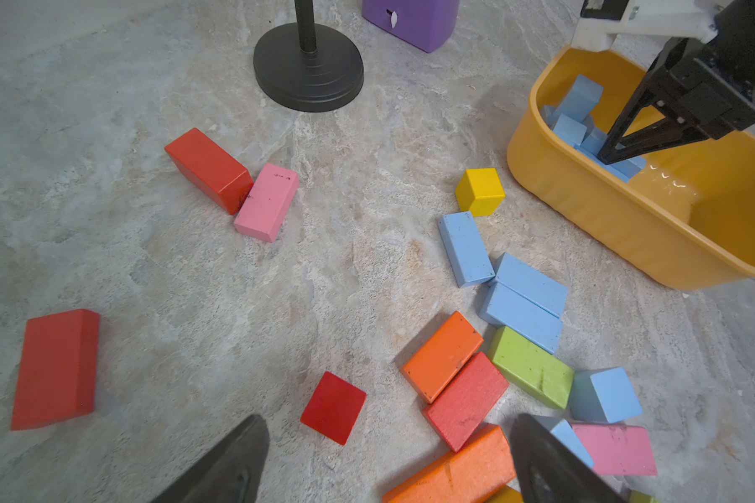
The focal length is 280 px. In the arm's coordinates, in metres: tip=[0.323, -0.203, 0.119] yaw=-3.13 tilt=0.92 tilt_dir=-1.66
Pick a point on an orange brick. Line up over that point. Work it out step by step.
Orange brick: pixel (434, 364)
Where the gripper would land: (371, 412)
Gap right in the image ~ 0.041 m
Gap up in the image ~ 0.028 m
Image right, in the arm's axes = (cos(yaw), sin(yaw)) = (cos(-3.13), sin(-3.13)) = (-1.000, -0.012)
Image up, in the arm's axes = (-sin(yaw), cos(yaw)) = (0.012, -1.000)
Move = gap right * image right + gap up * image up = 0.041 * (-1.000, -0.012) + 0.028 * (0.012, -1.000) = (-0.041, -0.028) m
New position = tip + move = (0.323, -0.203) + (-0.041, -0.028) = (0.282, -0.231) m
Distance to move = sqrt((-0.041)**2 + (-0.028)**2) = 0.050 m
Lined up before moving (within 0.02 m)? 0.050 >= 0.02, so no
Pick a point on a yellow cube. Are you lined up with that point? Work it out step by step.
Yellow cube: pixel (479, 191)
Where the gripper would land: (371, 412)
Gap right in the image ~ 0.084 m
Gap up in the image ~ 0.154 m
Image right, in the arm's axes = (cos(yaw), sin(yaw)) = (cos(-3.13), sin(-3.13)) = (-1.000, -0.012)
Image up, in the arm's axes = (-sin(yaw), cos(yaw)) = (0.012, -1.000)
Move = gap right * image right + gap up * image up = 0.084 * (-1.000, -0.012) + 0.154 * (0.012, -1.000) = (-0.082, -0.155) m
New position = tip + move = (0.323, -0.203) + (-0.082, -0.155) = (0.241, -0.358) m
Distance to move = sqrt((-0.082)**2 + (-0.155)**2) = 0.175 m
Lined up (within 0.02 m)? 0.175 >= 0.02, so no
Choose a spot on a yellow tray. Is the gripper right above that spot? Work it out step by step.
Yellow tray: pixel (703, 221)
Where the gripper would land: (371, 412)
Gap right in the image ~ 0.332 m
Gap up in the image ~ 0.161 m
Image right, in the arm's axes = (cos(yaw), sin(yaw)) = (cos(-3.13), sin(-3.13)) = (-1.000, -0.012)
Image up, in the arm's axes = (-sin(yaw), cos(yaw)) = (0.012, -1.000)
Move = gap right * image right + gap up * image up = 0.332 * (-1.000, -0.012) + 0.161 * (0.012, -1.000) = (-0.330, -0.165) m
New position = tip + move = (0.323, -0.203) + (-0.330, -0.165) = (-0.007, -0.368) m
Distance to move = sqrt((-0.330)**2 + (-0.165)**2) = 0.369 m
Lined up (within 0.02 m)? 0.369 >= 0.02, so no
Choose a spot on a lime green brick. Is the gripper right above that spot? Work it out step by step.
Lime green brick: pixel (524, 362)
Where the gripper would land: (371, 412)
Gap right in the image ~ 0.108 m
Gap up in the image ~ 0.030 m
Image right, in the arm's axes = (cos(yaw), sin(yaw)) = (cos(-3.13), sin(-3.13)) = (-1.000, -0.012)
Image up, in the arm's axes = (-sin(yaw), cos(yaw)) = (0.012, -1.000)
Move = gap right * image right + gap up * image up = 0.108 * (-1.000, -0.012) + 0.030 * (0.012, -1.000) = (-0.108, -0.031) m
New position = tip + move = (0.323, -0.203) + (-0.108, -0.031) = (0.215, -0.234) m
Distance to move = sqrt((-0.108)**2 + (-0.031)**2) = 0.112 m
Lined up (within 0.02 m)? 0.112 >= 0.02, so no
